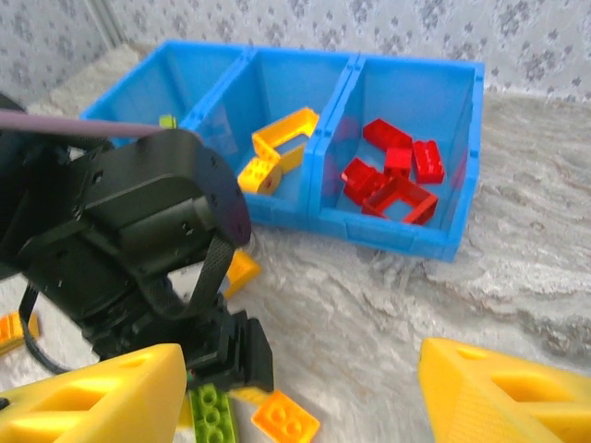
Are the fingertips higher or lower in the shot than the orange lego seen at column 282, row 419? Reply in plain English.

The fingertips are higher in the shot.

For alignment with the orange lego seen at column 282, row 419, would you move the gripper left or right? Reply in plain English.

Aligning the TCP with the orange lego seen at column 282, row 419 requires a shift to the left.

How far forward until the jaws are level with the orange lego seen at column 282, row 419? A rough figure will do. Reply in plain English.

To be level with the orange lego seen at column 282, row 419, the gripper must still advance 0.13 m.

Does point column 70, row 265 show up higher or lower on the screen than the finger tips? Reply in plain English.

In the picture, point column 70, row 265 appears higher than the finger tips.

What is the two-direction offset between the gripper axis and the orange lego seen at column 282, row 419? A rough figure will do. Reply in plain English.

The alignment correction needed for the orange lego seen at column 282, row 419 in the gripper's own frame is 0.01 m left and 0.20 m down.

